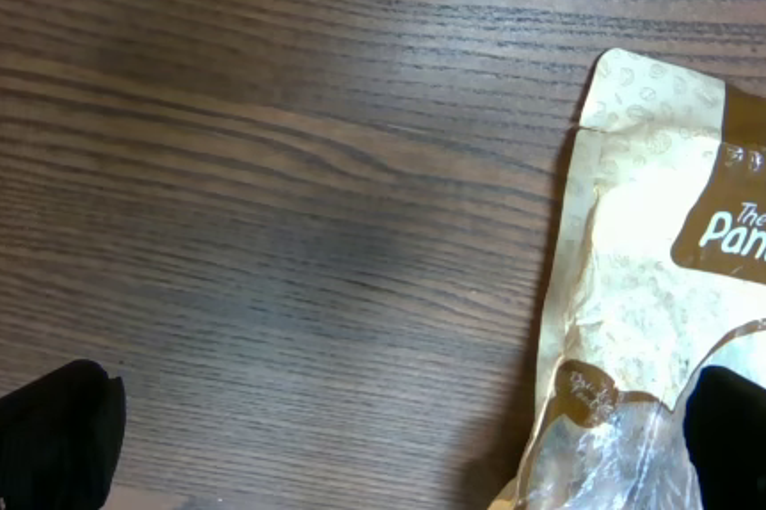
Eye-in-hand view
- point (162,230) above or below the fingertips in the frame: above
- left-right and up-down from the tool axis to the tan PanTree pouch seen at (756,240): 13 cm right; 3 cm down
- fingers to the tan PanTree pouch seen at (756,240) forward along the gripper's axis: 10 cm
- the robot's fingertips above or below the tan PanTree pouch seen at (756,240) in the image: below
